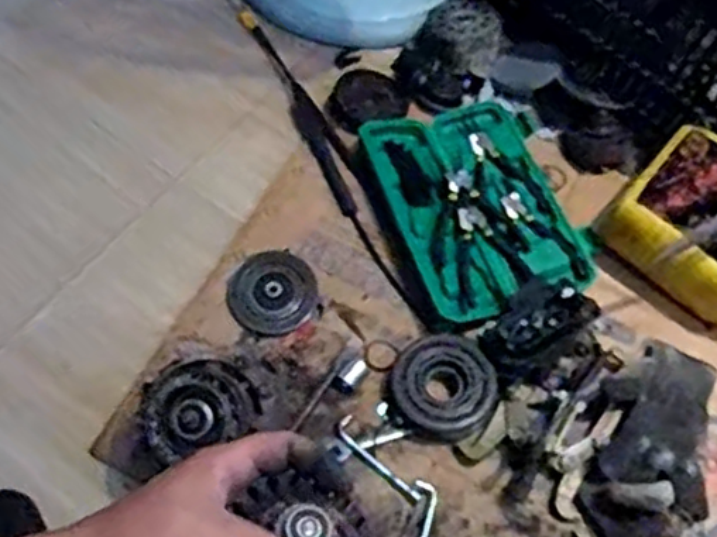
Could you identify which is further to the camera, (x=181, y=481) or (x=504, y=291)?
(x=504, y=291)

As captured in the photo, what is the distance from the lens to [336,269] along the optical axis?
3.369 feet

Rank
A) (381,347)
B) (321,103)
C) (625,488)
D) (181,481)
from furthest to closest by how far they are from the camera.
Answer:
(321,103), (381,347), (625,488), (181,481)

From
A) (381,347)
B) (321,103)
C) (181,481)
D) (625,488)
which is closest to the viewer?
(181,481)

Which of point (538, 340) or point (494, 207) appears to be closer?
point (538, 340)

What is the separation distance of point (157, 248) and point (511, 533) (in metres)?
0.522

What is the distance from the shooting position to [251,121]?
1106 millimetres

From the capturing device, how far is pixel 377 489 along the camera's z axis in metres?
0.896

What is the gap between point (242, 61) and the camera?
48.04 inches

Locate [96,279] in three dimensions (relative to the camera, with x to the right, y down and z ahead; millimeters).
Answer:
(-317, 14, 1010)

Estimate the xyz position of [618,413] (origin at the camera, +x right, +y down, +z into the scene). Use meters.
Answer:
(0.284, 0.159, 0.932)

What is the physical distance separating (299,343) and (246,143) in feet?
0.937

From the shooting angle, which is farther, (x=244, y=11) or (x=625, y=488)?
(x=244, y=11)

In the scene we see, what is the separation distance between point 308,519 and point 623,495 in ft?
1.878

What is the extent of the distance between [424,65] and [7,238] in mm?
668

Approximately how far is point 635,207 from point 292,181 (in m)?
0.419

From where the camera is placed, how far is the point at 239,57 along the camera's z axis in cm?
121.8

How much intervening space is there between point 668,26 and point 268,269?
57.7 centimetres

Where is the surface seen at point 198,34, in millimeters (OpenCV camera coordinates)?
(-233, -341, 1222)

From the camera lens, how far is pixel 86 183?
125.2cm

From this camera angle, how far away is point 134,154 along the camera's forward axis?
4.075 ft

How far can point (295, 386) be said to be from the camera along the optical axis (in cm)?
94.8

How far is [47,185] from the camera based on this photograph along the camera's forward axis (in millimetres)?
1254
